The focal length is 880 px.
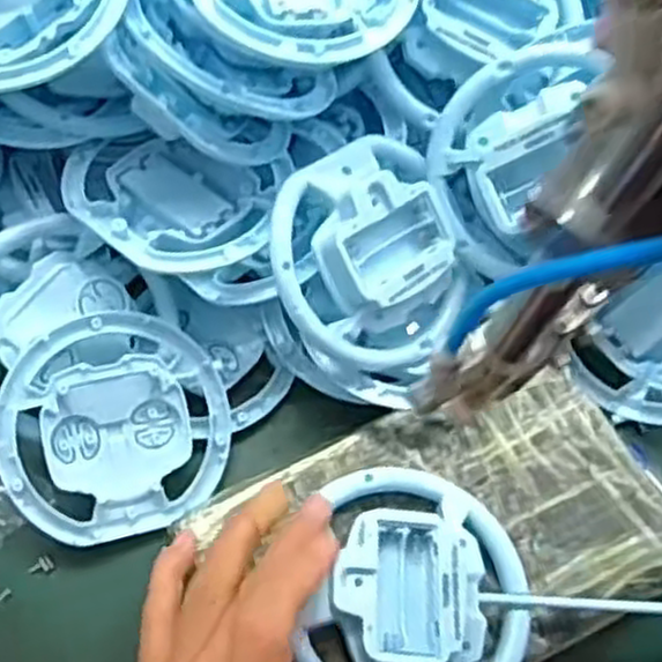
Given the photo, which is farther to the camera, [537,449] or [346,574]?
[537,449]

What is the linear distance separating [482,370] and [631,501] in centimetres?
20.9

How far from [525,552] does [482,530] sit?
0.024m

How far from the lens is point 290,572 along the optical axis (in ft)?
0.979

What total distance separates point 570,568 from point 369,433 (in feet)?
0.340

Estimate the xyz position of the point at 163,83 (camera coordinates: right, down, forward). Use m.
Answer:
(-0.074, -0.108, 0.380)

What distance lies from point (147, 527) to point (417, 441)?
131 millimetres

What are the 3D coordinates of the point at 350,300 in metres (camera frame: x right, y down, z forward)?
(0.007, -0.012, 0.382)

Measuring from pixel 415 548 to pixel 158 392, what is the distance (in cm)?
13.2

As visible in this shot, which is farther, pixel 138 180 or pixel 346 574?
pixel 138 180

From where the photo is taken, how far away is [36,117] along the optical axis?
39.5 cm

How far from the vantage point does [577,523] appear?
0.407 m

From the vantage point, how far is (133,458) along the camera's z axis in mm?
397

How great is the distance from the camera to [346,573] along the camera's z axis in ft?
1.170

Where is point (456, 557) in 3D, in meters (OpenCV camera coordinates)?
(0.050, 0.093, 0.366)

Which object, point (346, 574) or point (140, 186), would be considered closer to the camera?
point (346, 574)

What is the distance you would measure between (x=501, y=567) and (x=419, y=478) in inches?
1.98

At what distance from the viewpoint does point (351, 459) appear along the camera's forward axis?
0.406 m

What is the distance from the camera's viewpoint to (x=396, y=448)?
0.410m

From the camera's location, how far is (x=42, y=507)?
374 millimetres

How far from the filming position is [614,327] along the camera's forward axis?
0.448 m
